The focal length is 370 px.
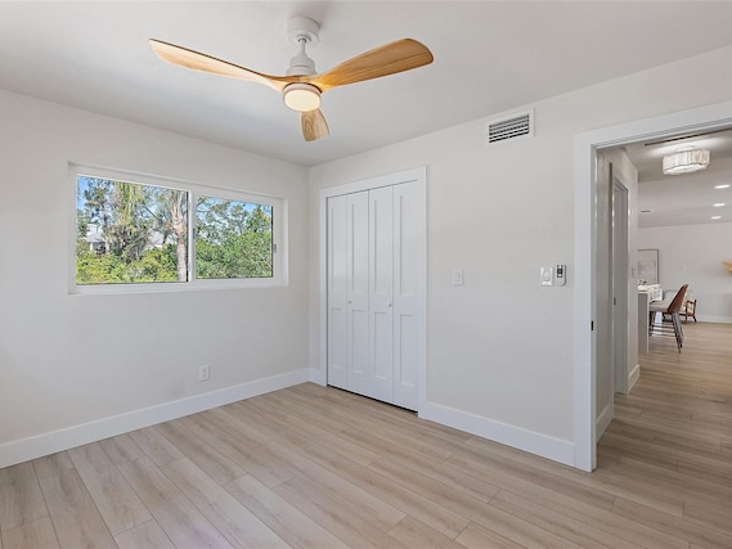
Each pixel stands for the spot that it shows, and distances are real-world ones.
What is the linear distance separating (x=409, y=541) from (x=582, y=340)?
1.56 meters

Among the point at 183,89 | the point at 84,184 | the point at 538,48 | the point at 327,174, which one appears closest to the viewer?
the point at 538,48

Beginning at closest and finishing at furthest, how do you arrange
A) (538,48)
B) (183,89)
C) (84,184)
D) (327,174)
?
(538,48) < (183,89) < (84,184) < (327,174)

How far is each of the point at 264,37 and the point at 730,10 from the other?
6.85ft

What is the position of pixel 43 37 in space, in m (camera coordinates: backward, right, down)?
(-1.81, -1.58, -1.16)

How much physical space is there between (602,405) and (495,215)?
1752 mm

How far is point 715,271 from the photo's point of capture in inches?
342

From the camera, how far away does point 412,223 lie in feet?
10.7

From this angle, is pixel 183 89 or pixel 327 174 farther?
pixel 327 174

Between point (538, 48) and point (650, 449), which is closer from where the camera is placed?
point (538, 48)

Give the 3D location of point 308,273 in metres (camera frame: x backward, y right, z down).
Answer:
(-4.18, -0.66, -0.01)

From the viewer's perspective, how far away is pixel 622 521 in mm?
1841

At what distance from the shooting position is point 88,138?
8.75ft

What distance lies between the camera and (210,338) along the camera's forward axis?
3.34 m

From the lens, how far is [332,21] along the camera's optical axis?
1.67 meters

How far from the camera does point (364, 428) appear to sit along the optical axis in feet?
9.66

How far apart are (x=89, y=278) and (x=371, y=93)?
8.05 ft

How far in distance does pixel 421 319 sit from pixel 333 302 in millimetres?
1156

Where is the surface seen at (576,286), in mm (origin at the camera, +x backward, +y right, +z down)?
(-2354, 1343, 74)

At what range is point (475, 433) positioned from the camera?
2824 millimetres

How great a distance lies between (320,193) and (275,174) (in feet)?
1.66

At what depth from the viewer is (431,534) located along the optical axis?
1767 mm

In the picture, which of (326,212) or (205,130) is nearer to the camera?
(205,130)
